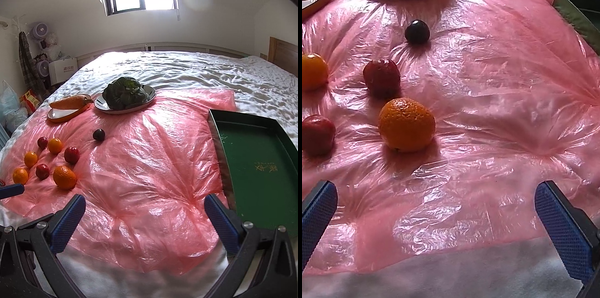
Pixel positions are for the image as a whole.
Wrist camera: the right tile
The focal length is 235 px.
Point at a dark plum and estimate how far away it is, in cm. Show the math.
Position in the image: (417, 31)
Endpoints: (405, 37), (429, 28)
Apparent size = sqrt((429 - 405)**2 + (37 - 28)**2) = 26 px
Actual size ~ 2.8 cm
Depth = focal length * actual size / apparent size = 235 * 2.8 / 26 = 25.3 cm
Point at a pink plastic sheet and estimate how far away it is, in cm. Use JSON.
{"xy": [489, 93], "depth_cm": 19.8}
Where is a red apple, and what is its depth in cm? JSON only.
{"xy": [316, 134], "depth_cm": 16.7}
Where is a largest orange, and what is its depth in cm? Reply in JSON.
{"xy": [406, 125], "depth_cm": 16.5}
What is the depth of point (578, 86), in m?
0.212
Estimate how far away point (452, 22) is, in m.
0.259
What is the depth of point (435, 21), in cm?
26.4
